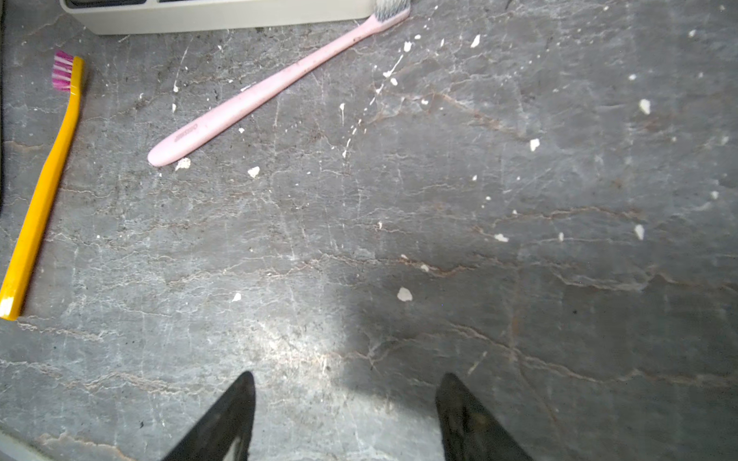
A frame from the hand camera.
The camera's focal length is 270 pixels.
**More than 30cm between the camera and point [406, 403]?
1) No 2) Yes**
1

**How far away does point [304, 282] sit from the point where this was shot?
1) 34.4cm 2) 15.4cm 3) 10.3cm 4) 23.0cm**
2

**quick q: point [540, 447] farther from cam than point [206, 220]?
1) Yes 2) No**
2

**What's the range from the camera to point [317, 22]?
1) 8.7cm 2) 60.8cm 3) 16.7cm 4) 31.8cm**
3

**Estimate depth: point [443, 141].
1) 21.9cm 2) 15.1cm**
2

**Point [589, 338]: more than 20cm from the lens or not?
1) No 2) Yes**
1

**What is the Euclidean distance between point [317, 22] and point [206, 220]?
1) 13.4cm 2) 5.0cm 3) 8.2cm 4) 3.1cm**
1

